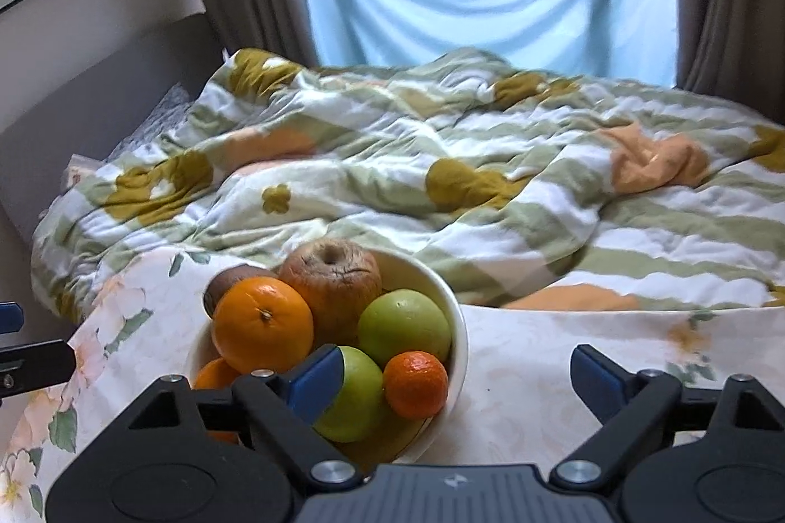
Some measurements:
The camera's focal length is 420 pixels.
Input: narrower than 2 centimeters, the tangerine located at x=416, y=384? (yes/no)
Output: no
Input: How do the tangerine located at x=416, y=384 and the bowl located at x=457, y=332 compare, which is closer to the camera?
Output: Of the tangerine located at x=416, y=384 and the bowl located at x=457, y=332, the shallower in depth is the tangerine.
